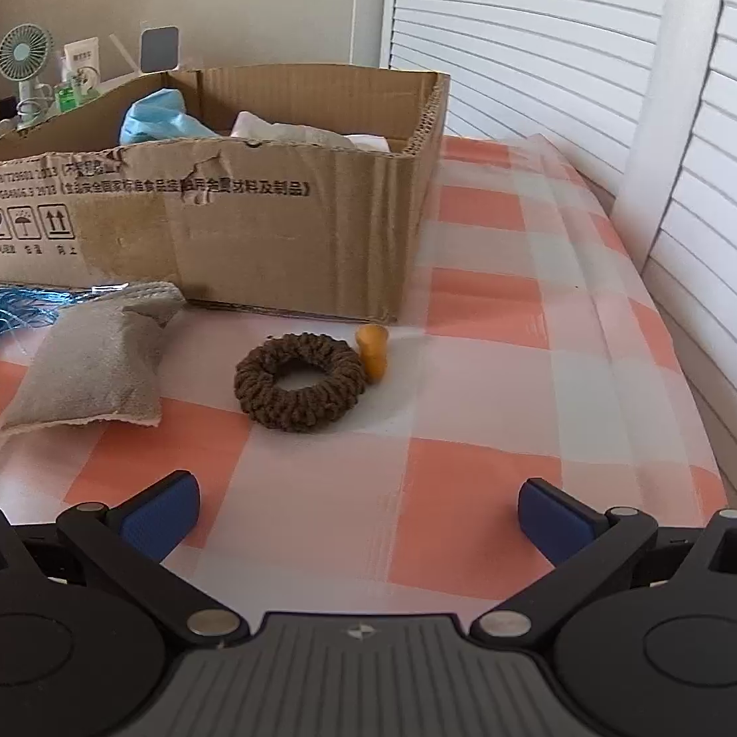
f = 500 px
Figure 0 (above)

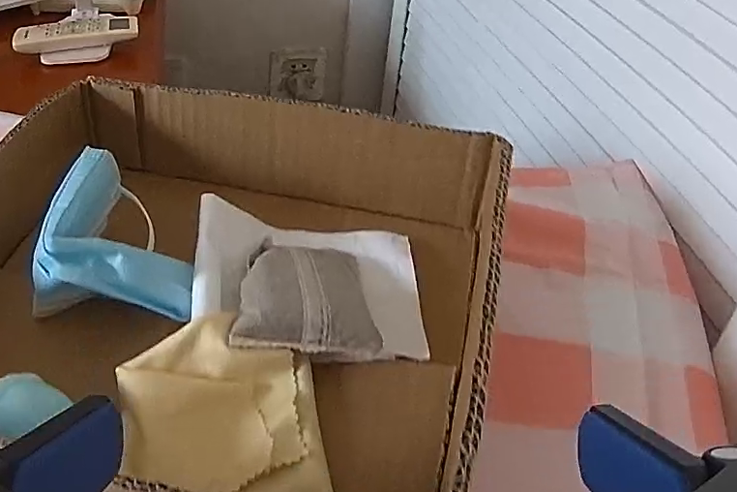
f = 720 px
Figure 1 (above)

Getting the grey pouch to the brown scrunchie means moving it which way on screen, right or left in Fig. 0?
Right
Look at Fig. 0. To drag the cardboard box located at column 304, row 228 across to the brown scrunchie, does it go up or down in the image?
Down
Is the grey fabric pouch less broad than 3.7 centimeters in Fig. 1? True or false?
False
